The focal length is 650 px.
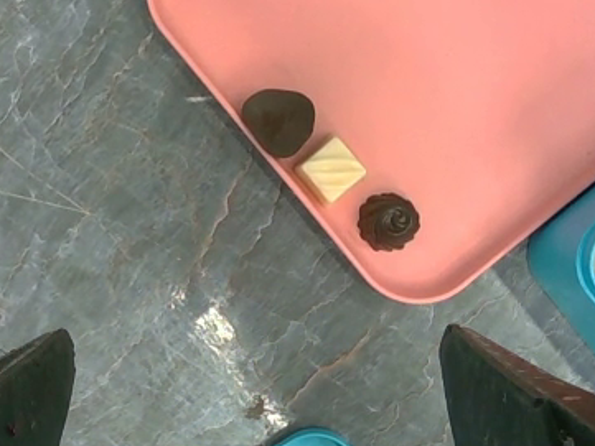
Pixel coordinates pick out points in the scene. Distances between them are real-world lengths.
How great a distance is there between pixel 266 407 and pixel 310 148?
13.3cm

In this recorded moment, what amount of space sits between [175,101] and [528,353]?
220mm

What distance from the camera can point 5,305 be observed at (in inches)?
12.57

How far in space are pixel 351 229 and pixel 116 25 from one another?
0.154 m

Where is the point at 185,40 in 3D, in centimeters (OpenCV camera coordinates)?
(-5.5, -8.9, 31.8)

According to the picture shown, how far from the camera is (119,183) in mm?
321

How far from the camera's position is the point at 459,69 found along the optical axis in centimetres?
32.7

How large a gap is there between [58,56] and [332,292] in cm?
18.0

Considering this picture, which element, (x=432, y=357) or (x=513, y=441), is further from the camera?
(x=432, y=357)

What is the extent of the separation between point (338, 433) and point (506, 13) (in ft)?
0.741

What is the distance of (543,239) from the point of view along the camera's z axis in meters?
0.317

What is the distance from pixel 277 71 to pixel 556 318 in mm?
188

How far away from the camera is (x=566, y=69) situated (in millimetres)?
329

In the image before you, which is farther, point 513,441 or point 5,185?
point 5,185

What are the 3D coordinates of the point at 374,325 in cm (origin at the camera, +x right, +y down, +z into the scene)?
(3.9, 5.2, 32.9)

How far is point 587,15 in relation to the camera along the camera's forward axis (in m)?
0.330

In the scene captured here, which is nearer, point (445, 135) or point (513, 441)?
point (513, 441)

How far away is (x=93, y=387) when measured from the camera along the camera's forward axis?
32.2 centimetres

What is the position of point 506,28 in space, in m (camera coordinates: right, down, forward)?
(0.102, -0.095, 0.328)

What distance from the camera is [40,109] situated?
319 mm

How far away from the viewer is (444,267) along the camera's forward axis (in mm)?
327
